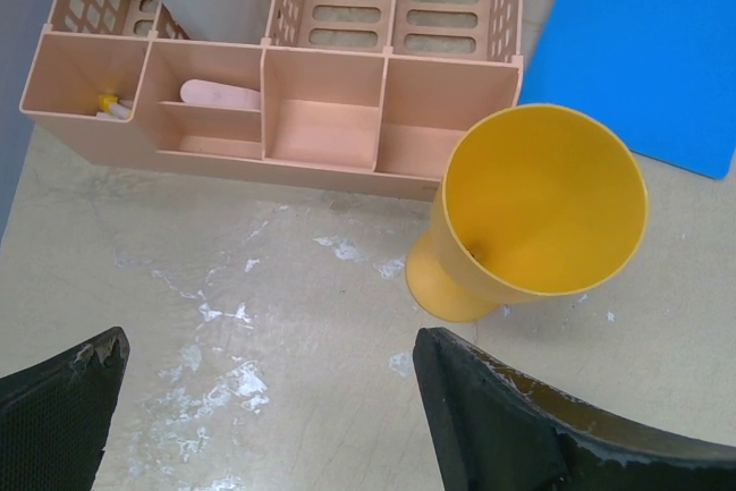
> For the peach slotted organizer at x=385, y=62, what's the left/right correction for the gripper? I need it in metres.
Right 0.057m.
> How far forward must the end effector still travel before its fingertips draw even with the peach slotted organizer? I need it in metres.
Roughly 0.215m.
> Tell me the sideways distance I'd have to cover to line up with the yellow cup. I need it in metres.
Right 0.134m.
